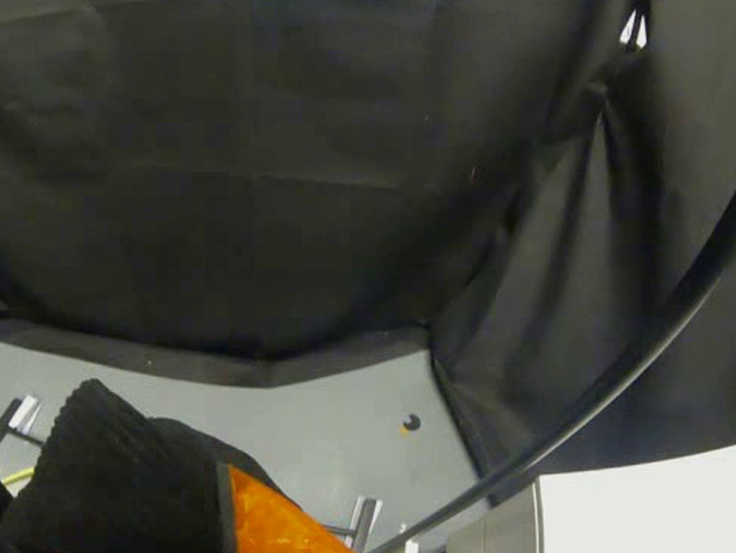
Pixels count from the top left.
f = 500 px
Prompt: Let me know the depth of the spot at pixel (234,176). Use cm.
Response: Approx. 79.3 centimeters

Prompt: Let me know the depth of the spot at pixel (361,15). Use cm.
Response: Approx. 64.9 centimeters

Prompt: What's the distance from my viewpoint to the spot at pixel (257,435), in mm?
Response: Approx. 963 millimeters

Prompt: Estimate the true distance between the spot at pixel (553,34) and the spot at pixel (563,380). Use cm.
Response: Approx. 71.8 centimeters

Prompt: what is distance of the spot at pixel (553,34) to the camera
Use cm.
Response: Approx. 71.7 centimeters

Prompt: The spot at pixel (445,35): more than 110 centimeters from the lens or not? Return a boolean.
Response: False

